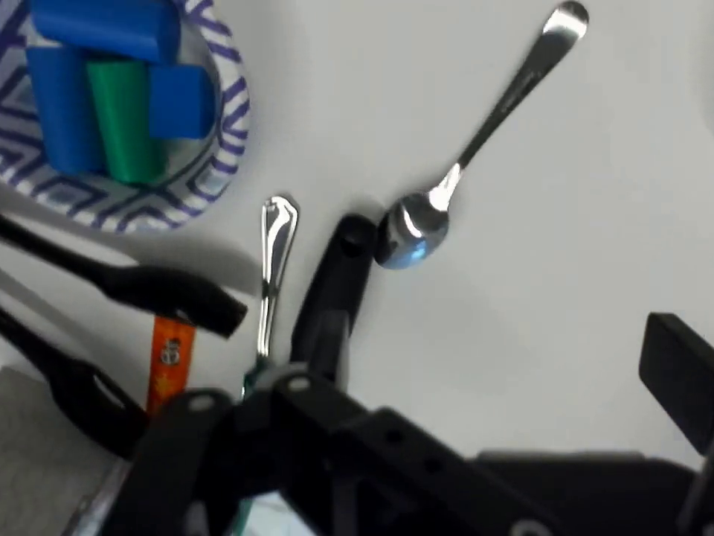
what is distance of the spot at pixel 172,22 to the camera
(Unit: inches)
approx. 10.2in
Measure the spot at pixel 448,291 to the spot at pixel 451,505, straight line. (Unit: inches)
approx. 10.8in
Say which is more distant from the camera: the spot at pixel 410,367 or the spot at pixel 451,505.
the spot at pixel 410,367
